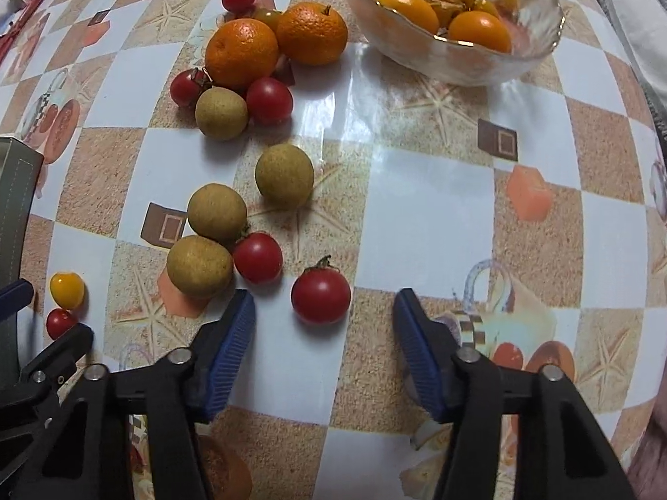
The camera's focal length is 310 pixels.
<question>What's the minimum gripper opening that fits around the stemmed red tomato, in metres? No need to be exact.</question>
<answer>0.02</answer>
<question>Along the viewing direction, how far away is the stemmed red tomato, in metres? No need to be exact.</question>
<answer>0.11</answer>
